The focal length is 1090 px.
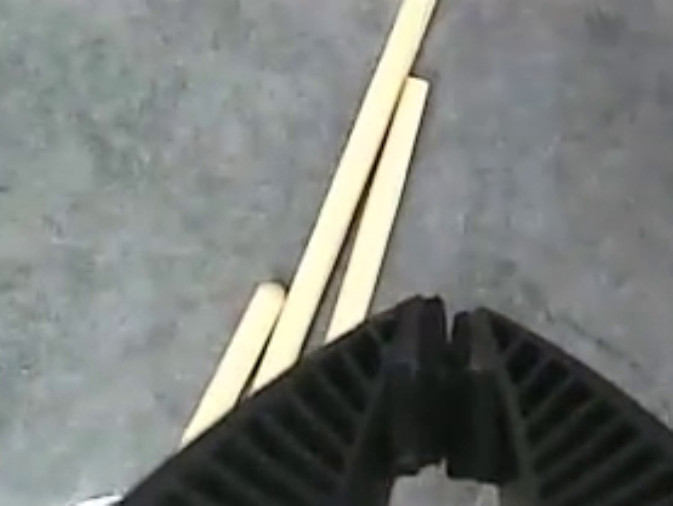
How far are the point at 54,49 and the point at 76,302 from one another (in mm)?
48

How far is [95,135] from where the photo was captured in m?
0.218

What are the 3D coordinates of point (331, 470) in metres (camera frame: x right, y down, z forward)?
(0.000, 0.020, 0.105)

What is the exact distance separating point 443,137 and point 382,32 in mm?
23

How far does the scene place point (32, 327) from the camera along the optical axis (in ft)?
0.721

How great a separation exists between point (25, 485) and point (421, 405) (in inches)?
4.71

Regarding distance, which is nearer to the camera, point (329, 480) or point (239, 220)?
point (329, 480)

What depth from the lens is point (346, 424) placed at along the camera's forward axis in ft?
0.370

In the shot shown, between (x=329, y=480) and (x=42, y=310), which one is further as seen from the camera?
(x=42, y=310)

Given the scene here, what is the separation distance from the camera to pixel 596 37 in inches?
8.03

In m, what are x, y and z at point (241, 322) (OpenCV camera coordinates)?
(-0.017, 0.013, 0.213)

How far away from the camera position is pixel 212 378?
215 millimetres

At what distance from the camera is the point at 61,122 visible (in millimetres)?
219

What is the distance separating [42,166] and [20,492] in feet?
0.197

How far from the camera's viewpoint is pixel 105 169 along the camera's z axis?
218 mm

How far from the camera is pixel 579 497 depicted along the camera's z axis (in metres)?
0.100

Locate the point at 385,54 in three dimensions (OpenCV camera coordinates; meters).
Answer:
(0.009, -0.038, 0.209)

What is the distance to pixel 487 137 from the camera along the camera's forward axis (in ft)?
0.680

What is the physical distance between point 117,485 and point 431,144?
0.085 metres

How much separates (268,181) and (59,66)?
0.045 metres
